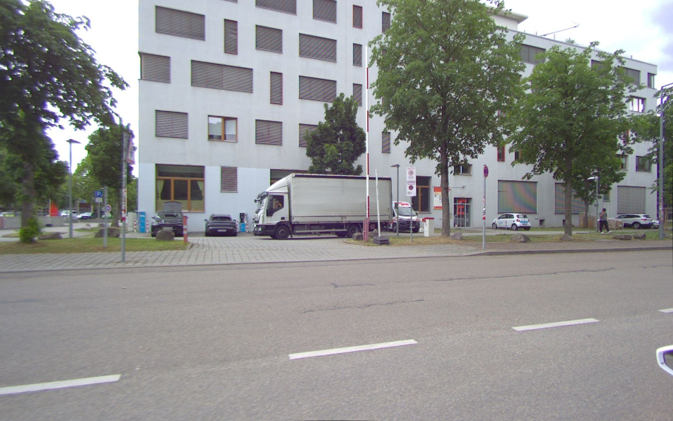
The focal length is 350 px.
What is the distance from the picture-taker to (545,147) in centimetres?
1973

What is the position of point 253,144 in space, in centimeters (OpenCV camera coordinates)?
(-693, -533, 2785)

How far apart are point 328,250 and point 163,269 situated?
5.01 metres

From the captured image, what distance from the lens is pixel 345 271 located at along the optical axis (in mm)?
7730

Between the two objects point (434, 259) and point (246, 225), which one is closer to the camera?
point (434, 259)

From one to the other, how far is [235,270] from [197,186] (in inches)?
1080

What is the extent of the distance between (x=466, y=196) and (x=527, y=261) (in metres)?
27.9

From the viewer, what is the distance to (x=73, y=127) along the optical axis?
1269 cm

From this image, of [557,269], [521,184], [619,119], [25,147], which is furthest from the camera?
[521,184]

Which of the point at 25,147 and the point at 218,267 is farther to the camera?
the point at 25,147

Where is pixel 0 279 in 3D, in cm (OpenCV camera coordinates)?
(-621, 118, 634)

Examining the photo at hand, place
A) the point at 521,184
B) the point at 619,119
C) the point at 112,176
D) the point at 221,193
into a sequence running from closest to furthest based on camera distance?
the point at 619,119
the point at 221,193
the point at 112,176
the point at 521,184

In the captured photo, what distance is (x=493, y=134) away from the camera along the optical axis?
15.5 m

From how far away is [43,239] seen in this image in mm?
11217

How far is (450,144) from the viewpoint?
16215 millimetres

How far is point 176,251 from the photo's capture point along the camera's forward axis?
10030mm

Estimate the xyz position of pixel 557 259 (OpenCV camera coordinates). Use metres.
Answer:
(6.53, 1.33, 10.31)

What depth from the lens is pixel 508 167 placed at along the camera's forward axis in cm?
3749

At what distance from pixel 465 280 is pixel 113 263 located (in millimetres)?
8045

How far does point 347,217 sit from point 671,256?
13519mm

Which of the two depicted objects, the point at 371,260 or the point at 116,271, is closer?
the point at 116,271

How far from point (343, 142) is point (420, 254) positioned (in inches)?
641

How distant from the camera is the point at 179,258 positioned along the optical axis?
9.21 meters
